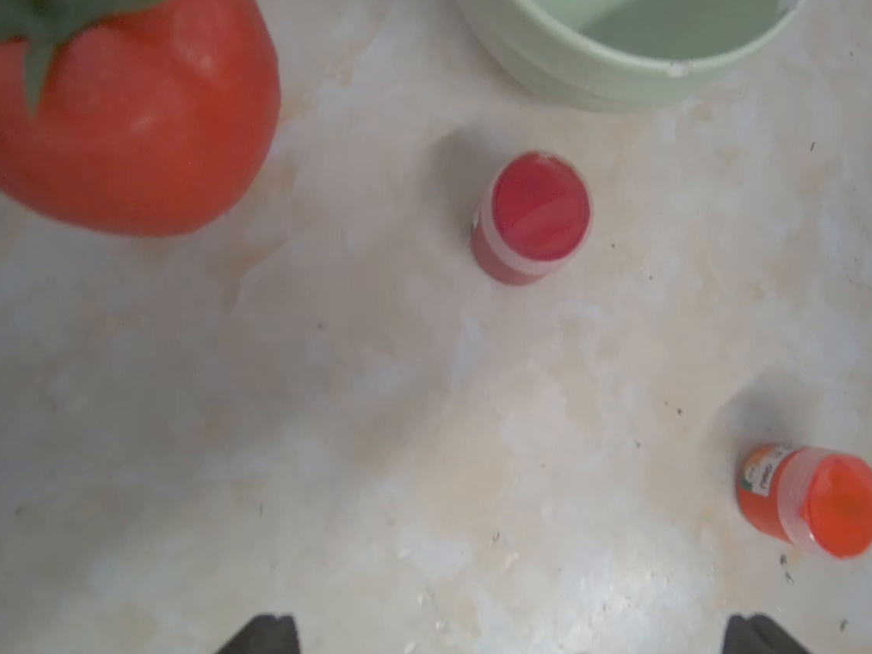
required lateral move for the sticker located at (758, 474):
Right
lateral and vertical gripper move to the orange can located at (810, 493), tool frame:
Right by 10 cm, down by 3 cm
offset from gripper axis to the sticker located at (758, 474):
Right by 9 cm, down by 4 cm
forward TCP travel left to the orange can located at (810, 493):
6 cm
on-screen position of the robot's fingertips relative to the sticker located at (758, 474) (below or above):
Below
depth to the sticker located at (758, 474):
18 cm
